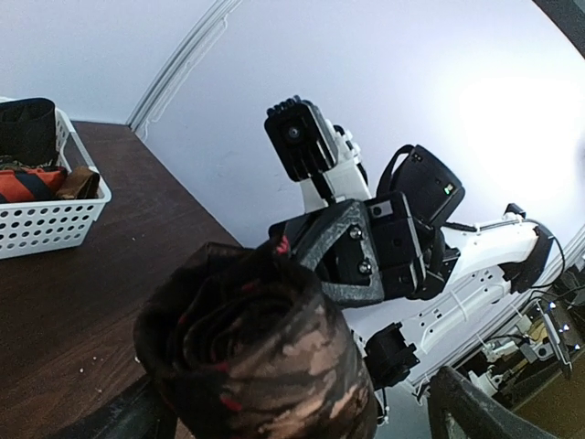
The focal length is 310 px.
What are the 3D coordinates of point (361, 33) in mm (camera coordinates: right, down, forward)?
(137, -437, 586)

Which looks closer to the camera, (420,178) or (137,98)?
(420,178)

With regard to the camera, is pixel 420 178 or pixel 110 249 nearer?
pixel 420 178

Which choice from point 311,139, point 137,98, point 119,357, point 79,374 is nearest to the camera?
point 311,139

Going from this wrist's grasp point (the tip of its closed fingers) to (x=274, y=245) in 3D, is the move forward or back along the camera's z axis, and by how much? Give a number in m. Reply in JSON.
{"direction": "forward", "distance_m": 0.036}

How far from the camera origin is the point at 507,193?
1.921 ft

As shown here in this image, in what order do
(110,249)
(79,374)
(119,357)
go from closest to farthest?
(79,374) < (119,357) < (110,249)

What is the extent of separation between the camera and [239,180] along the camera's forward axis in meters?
0.71

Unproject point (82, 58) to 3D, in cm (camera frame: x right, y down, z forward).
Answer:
(-41.6, -32.4, 42.5)

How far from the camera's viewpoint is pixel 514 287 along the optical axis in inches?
16.14

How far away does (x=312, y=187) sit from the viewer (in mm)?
216

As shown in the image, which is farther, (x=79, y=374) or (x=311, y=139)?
(x=79, y=374)

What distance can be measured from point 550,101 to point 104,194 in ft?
2.89

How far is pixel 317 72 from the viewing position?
624mm

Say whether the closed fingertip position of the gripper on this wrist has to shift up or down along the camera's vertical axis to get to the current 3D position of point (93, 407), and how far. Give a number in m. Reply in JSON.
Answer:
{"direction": "down", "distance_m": 0.108}

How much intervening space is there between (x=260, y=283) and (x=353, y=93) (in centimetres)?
60.7

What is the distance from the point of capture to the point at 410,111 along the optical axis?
60.0cm

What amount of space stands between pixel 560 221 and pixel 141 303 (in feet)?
2.84

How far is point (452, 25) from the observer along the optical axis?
0.54m

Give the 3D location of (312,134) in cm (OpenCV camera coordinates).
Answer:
(0.8, -6.0, 19.1)

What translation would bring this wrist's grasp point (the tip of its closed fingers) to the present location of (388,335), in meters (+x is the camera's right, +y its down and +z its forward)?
(0.144, 0.122, 0.378)

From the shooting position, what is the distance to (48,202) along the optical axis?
0.23m

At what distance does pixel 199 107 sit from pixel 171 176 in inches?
7.56

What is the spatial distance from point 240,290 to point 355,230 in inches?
3.42

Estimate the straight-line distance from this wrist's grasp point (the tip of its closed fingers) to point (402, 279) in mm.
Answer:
113

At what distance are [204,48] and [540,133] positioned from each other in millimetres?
840

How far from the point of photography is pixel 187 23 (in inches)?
23.41
